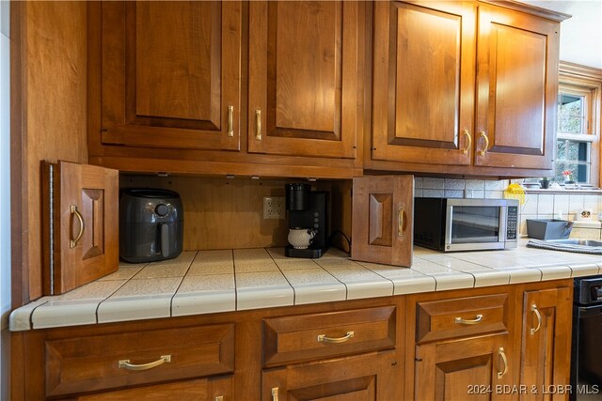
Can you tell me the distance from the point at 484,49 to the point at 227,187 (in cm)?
143

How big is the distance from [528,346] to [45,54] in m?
1.87

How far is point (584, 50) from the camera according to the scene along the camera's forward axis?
181 centimetres

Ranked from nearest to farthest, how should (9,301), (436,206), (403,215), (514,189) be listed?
(9,301), (403,215), (436,206), (514,189)

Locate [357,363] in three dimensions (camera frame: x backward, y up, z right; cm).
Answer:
(-83, -52, 18)

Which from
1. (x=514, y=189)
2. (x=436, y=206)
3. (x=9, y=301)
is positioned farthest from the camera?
(x=514, y=189)

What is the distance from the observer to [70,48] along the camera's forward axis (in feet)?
2.55

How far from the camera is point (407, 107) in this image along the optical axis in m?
1.15

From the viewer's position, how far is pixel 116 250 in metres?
0.92

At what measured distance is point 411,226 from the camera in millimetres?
995

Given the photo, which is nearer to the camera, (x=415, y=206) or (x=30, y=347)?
(x=30, y=347)

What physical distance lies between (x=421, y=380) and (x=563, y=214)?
6.40 ft

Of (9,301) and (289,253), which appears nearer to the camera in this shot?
(9,301)

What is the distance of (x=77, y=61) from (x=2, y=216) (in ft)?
1.71

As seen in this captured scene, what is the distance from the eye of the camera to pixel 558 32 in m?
1.38

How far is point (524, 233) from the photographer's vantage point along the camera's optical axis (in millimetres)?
1847

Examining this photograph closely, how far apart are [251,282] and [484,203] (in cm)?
121

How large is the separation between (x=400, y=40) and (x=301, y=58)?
469mm

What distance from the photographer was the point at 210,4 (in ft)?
3.03

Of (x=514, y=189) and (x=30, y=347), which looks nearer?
(x=30, y=347)

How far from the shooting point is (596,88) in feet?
6.79

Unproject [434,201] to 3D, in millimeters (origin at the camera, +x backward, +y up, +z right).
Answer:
(-1328, -5, 681)

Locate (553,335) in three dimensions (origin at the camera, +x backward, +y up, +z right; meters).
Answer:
(-1.06, -0.55, 1.03)
